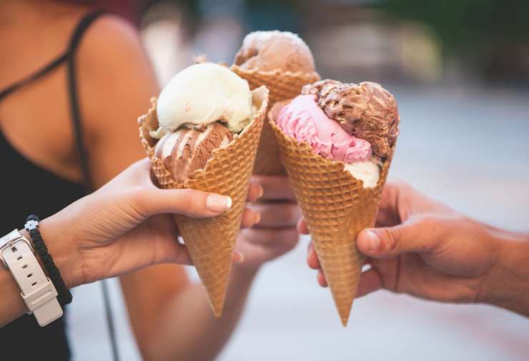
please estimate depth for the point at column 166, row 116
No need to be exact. About 51 centimetres
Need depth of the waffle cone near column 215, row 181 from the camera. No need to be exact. About 50 centimetres
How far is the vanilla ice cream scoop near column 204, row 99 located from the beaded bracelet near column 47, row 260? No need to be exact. About 14 centimetres
